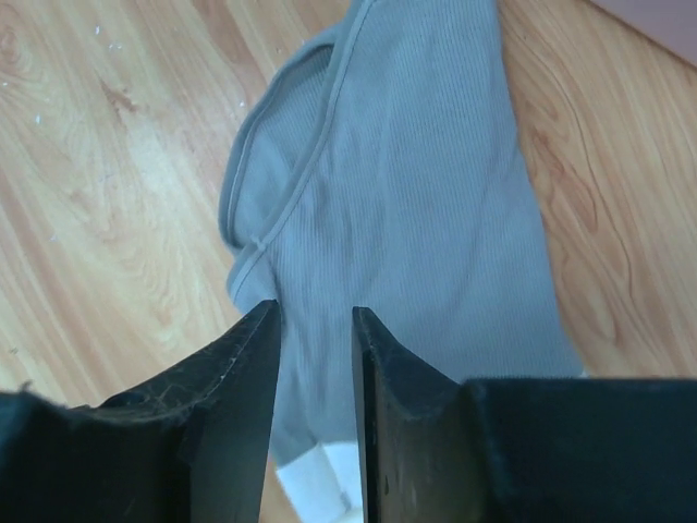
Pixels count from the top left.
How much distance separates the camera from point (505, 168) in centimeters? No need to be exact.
Roughly 20cm.
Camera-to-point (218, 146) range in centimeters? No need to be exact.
The camera is 23cm from point (218, 146).
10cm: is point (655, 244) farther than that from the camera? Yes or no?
yes
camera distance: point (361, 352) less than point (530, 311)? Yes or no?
yes
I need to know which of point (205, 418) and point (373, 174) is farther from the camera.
Point (373, 174) sits farther back.
